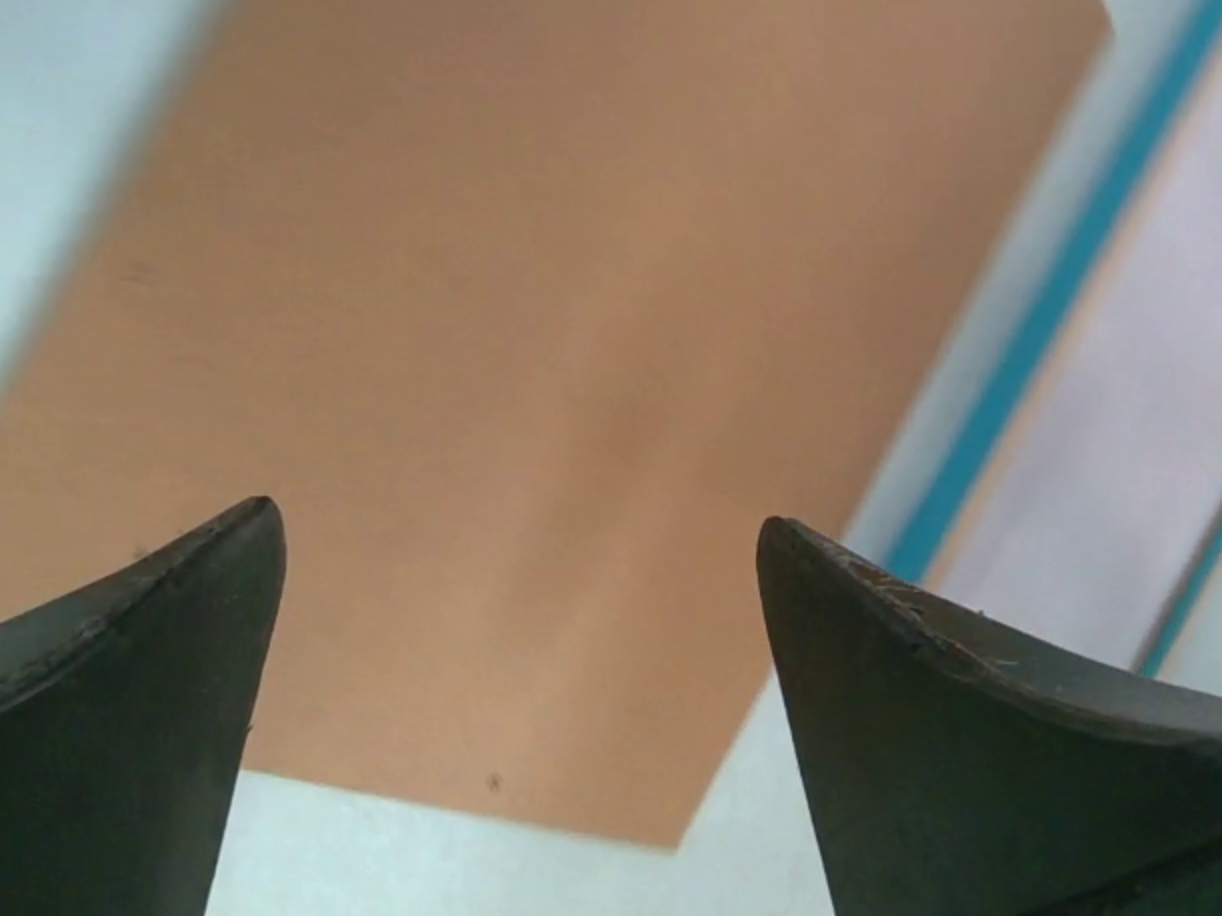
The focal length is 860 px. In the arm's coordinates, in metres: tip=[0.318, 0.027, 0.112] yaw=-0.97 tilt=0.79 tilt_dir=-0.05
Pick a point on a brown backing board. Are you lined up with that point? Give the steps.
Brown backing board: at (523, 275)
Spot straight below the gripper: (325, 418)
Gap right in the picture ≈ 0.062 m
Gap up in the picture ≈ 0.035 m
Picture right, in the arm's axes = (cos(yaw), sin(yaw)) = (cos(-0.97), sin(-0.97)) = (0.565, -0.825)
Picture up, in the arm's axes = (-sin(yaw), cos(yaw)) = (0.825, 0.565)
Move = gap right × picture right + gap up × picture up = 0.062 × (0.565, -0.825) + 0.035 × (0.825, 0.565) = (0.064, -0.031) m
Target = tip + move = (0.318, 0.027) + (0.064, -0.031) = (0.382, -0.004) m
Length of the move = √(0.064² + (-0.031)²) = 0.071 m
Lined up (within 0.02 m)? 0.071 ≥ 0.02, so no
